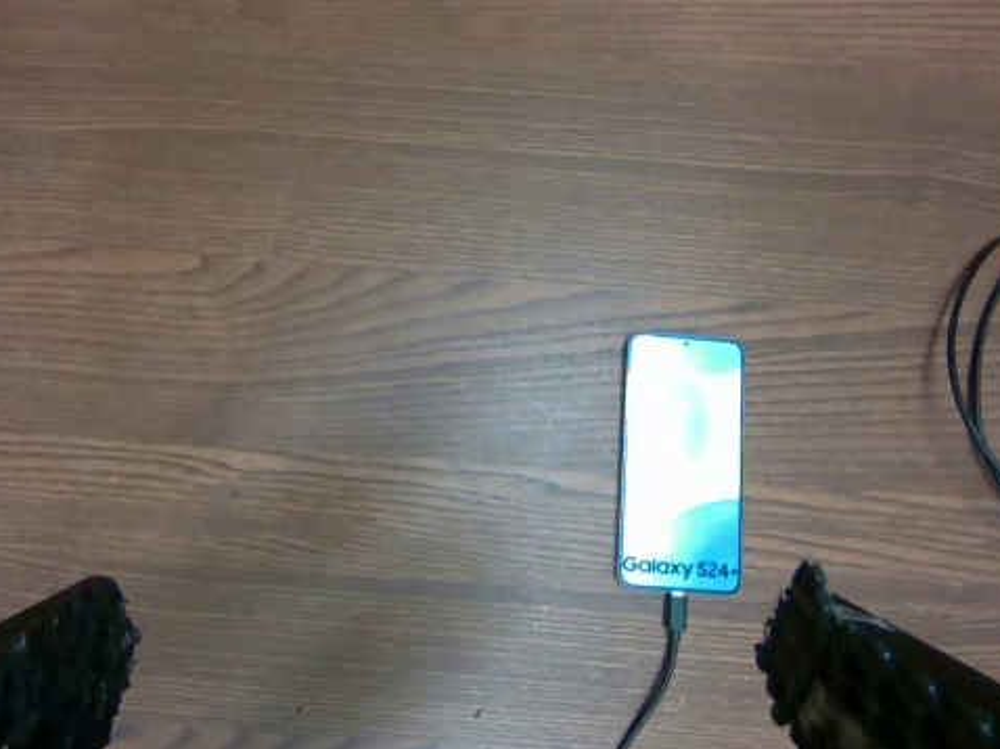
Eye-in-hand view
Input: Whats the length of the phone
Give it in centimetres.
Output: It's about 15.7 cm long.
Input: What gripper opening do I need for the phone (centimetres)?
Output: About 7.5 cm.
